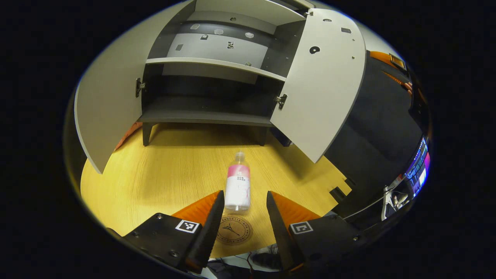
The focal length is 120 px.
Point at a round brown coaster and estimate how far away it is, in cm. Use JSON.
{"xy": [235, 233], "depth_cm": 19.5}
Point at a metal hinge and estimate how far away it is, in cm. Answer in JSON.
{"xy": [279, 99], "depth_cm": 40.2}
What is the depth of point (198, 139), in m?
0.454
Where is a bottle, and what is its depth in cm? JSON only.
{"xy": [236, 202], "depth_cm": 21.2}
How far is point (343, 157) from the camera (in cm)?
73.3
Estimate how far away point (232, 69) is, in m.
0.507
